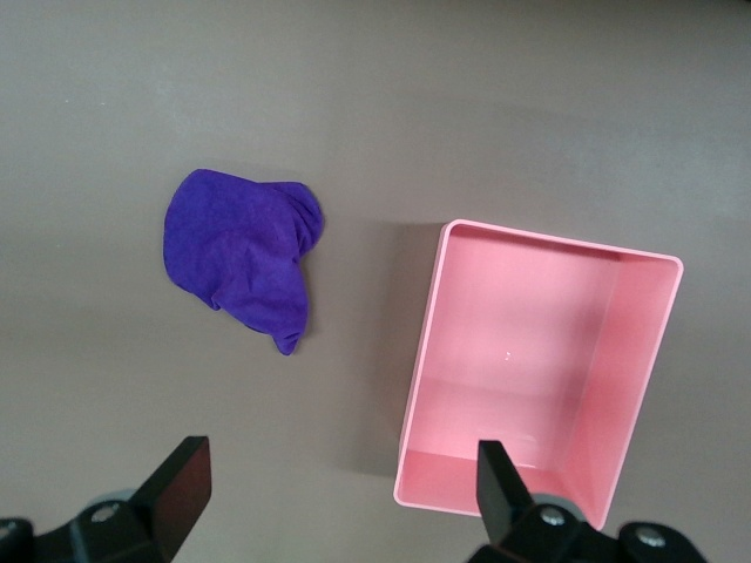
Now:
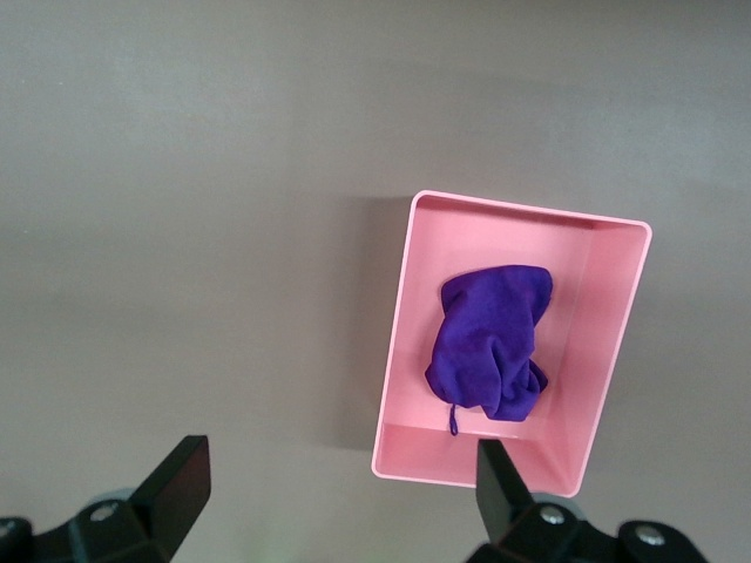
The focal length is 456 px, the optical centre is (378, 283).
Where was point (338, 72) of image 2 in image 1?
[374, 100]
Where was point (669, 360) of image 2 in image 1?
[694, 394]
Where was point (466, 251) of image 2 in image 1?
[493, 279]
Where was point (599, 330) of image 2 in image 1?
[626, 362]
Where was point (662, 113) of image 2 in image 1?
[691, 149]
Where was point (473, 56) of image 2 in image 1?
[506, 89]
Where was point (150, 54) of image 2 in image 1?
[191, 78]
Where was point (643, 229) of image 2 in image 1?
[675, 263]
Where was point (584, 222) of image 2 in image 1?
[612, 254]
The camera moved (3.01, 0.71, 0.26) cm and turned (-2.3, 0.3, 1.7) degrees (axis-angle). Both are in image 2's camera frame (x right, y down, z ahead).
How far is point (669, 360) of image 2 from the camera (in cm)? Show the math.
In image 1: (694, 394)
Lens distortion: small
Corrected for the turn = (694, 394) rotated by (2.3, -0.3, -1.7) degrees = (691, 365)
Shift in x = 691 − 669 = 22 px
Pixels from centre = 691 − 378 = 313 px
Depth = (focal length × move right − pixels from centre × move ahead) ÷ shift = (456 × 3.01 − 313 × 0.26) ÷ 22 = (1372.56 − 81.38) ÷ 22 = 1291.18 ÷ 22 = 58.7 cm
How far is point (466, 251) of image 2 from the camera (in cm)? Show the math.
In image 1: (493, 279)
Lens distortion: small
Corrected for the turn = (493, 279) rotated by (2.3, -0.3, -1.7) degrees = (490, 257)
Shift in x = 490 − 466 = 24 px
Pixels from centre = 490 − 378 = 112 px
Depth = (focal length × move right − pixels from centre × move ahead) ÷ shift = (456 × 3.01 − 112 × 0.26) ÷ 24 = (1372.56 − 29.12) ÷ 24 = 1343.44 ÷ 24 = 56.0 cm
